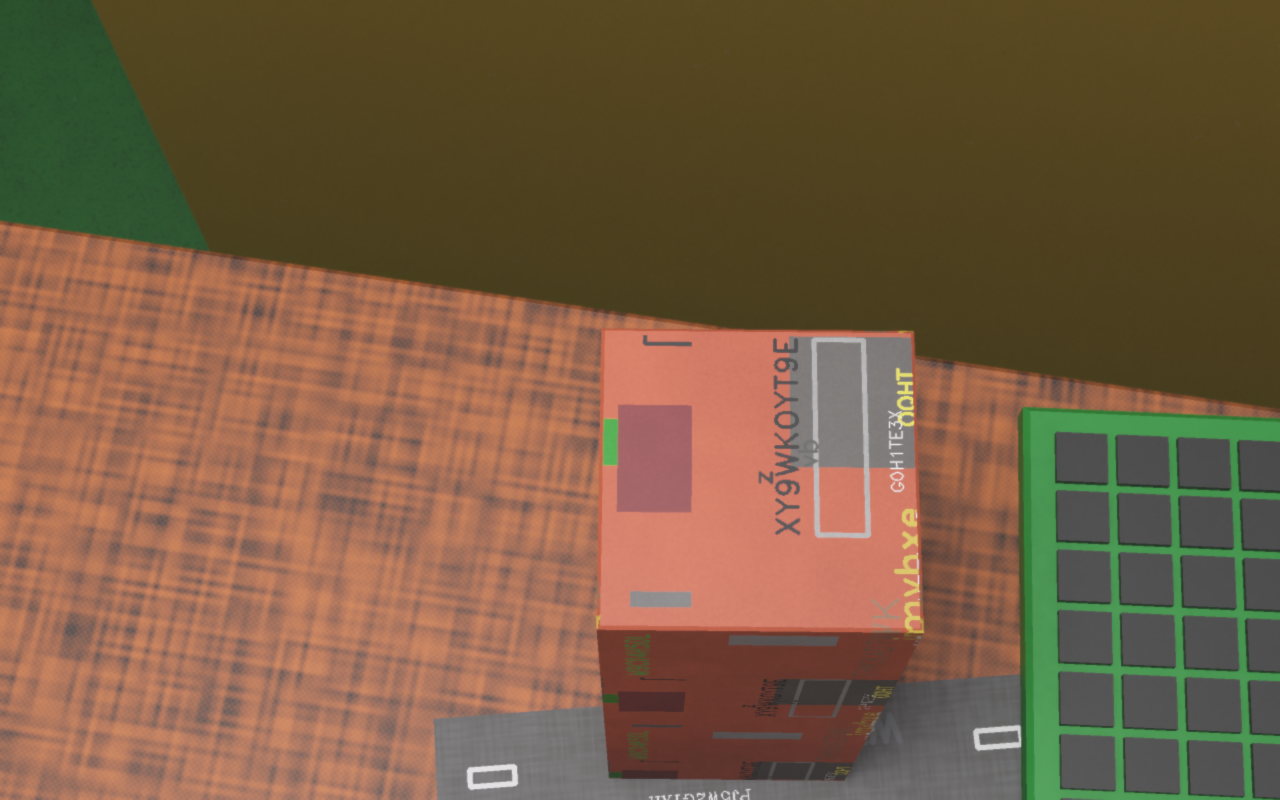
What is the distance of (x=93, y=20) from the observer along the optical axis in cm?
145.5

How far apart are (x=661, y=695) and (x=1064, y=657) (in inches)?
6.64

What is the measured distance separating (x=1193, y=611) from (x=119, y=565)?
0.333 m

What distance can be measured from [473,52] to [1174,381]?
0.474 meters

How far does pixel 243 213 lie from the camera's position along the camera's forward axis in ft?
4.030

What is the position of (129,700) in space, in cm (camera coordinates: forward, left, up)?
(67.7, 15.7, -9.3)

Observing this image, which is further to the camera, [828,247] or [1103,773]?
[828,247]

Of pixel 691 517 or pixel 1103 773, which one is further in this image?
pixel 1103 773

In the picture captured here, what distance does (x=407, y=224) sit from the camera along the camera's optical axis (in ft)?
3.956

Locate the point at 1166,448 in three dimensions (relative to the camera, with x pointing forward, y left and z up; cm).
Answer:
(68.5, -16.4, -1.5)

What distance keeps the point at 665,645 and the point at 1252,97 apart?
0.535m

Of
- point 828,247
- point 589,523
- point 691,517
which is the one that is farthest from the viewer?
point 828,247

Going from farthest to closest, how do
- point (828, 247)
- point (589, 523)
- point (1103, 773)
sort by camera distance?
point (828, 247) > point (589, 523) > point (1103, 773)

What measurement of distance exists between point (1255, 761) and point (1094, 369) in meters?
0.612

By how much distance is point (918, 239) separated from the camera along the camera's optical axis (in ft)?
3.668

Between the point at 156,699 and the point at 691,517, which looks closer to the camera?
the point at 691,517

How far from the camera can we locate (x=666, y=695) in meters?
0.547

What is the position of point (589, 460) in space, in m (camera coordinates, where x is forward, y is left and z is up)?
(0.702, 0.016, -0.019)

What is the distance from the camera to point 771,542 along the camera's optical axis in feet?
1.594

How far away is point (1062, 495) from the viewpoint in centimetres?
68.0

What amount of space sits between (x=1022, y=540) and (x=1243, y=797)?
0.100 metres

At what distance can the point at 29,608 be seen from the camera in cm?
68.6

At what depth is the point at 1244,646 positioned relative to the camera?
0.667 meters
